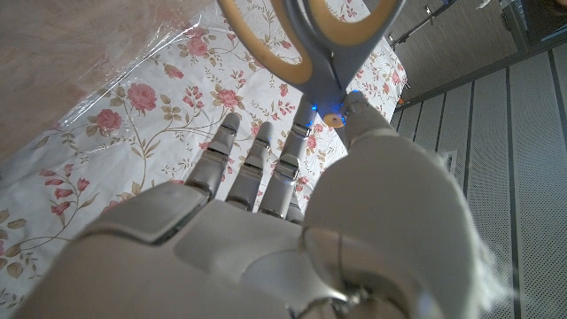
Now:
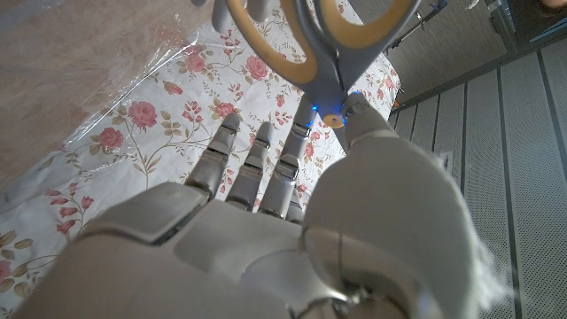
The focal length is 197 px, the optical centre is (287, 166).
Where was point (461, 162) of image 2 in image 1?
[464, 161]
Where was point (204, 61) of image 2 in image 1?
[206, 45]
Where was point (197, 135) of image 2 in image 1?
[197, 121]
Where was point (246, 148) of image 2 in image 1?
[248, 137]
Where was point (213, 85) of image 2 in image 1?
[215, 71]
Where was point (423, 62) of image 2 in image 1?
[431, 59]
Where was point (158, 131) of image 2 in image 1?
[157, 115]
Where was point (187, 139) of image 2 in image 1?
[187, 125]
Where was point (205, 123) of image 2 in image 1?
[206, 109]
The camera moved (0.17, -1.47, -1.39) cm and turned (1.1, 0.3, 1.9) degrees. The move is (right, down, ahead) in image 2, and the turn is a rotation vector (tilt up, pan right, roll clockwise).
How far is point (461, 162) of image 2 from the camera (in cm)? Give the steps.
In image 1: (464, 161)
Lens distortion: small
Without the rotation = (464, 161) rotated by (-1.1, -0.3, -1.9) degrees = (462, 159)
Disparity in y = 159 - 162 = -3 px, too small to triangulate
Estimated depth ≈ 134.6 cm
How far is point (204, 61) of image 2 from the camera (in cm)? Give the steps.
In image 1: (206, 45)
Lens distortion: small, but non-square pixels can throw off triangulation
Estimated depth ≈ 61.1 cm
